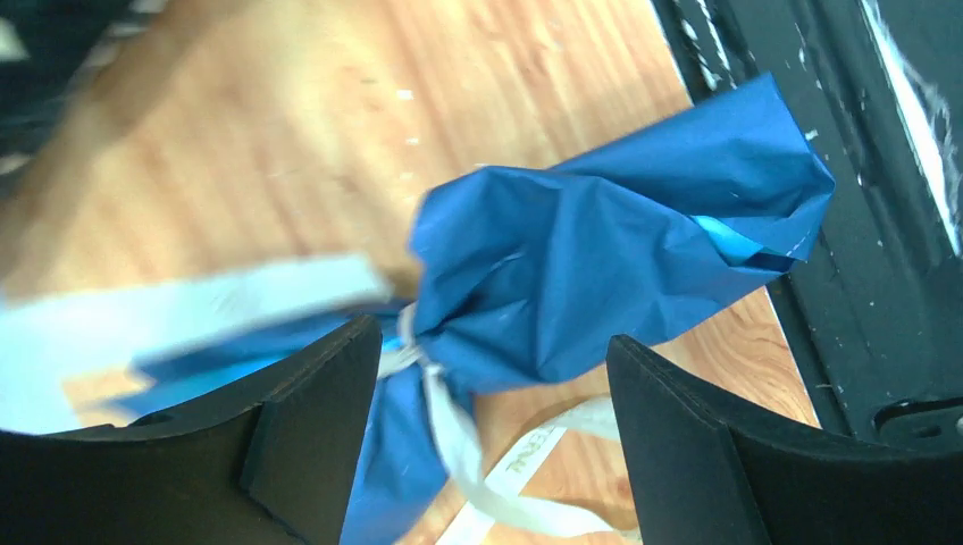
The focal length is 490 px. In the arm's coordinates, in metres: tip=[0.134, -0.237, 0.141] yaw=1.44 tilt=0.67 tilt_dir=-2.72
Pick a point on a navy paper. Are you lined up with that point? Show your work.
Navy paper: at (570, 252)
Spot straight below the gripper: (553, 274)
Offset right in the picture ≈ 0.006 m
Offset up in the picture ≈ 0.010 m
Picture right, in the arm's axes = (cos(yaw), sin(yaw)) = (cos(1.44), sin(1.44)) = (0.130, 0.991)
Picture up, in the arm's axes = (-sin(yaw), cos(yaw)) = (-0.991, 0.130)
Move = offset right × picture right + offset up × picture up = 0.006 × (0.130, 0.991) + 0.010 × (-0.991, 0.130) = (-0.009, 0.007) m
Target = tip + move = (0.134, -0.237) + (-0.009, 0.007) = (0.125, -0.230) m
Length of the move = √((-0.009)² + 0.007²) = 0.011 m
Lined up (within 0.02 m)? 0.011 < 0.02, so yes
